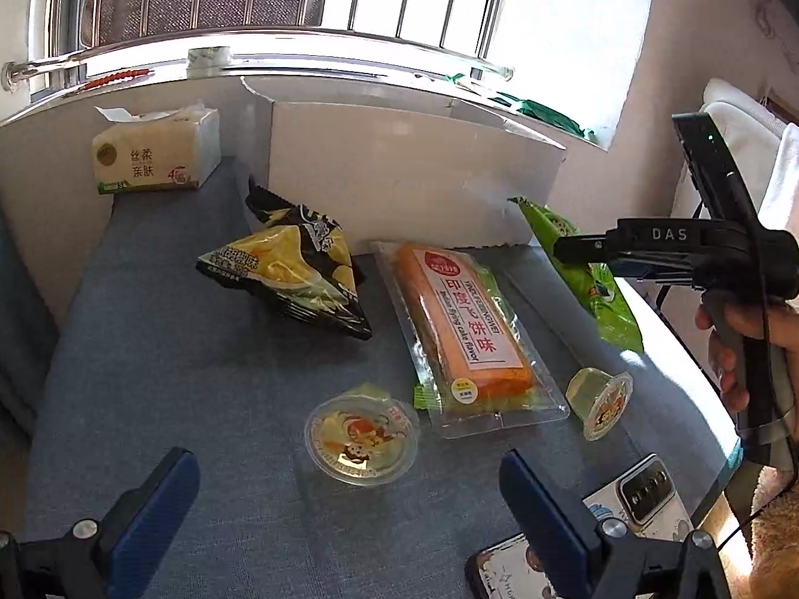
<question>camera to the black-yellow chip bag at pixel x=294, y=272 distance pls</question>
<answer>About 18.7 cm.</answer>
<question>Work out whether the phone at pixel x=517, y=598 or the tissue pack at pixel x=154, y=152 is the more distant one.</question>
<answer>The tissue pack.</answer>
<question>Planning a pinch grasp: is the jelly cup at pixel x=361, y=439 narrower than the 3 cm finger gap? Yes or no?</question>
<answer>No.</answer>
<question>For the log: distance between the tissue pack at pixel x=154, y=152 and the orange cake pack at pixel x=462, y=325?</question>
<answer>About 34.4 cm.</answer>
